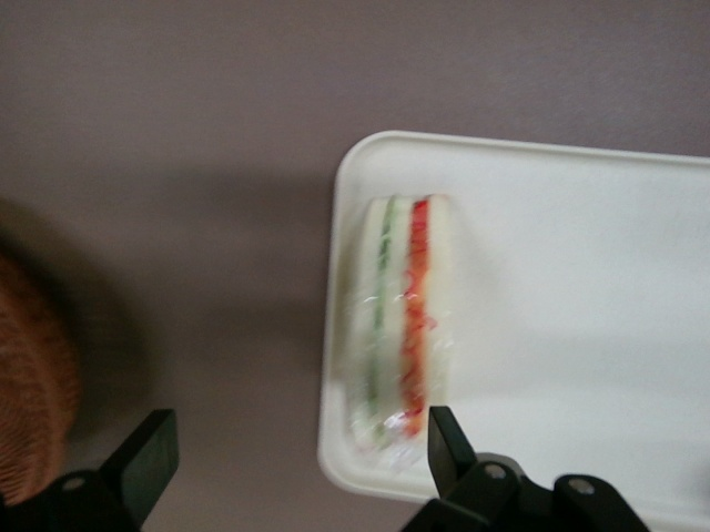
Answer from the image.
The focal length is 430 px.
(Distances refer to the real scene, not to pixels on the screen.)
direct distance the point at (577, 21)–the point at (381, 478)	13 in
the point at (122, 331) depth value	13 in
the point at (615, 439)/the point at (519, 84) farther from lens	The point at (615, 439)
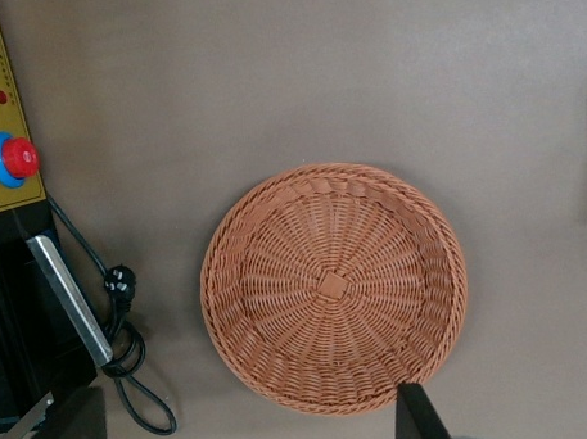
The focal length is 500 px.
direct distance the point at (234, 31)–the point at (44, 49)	8 in
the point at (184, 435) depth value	26 in
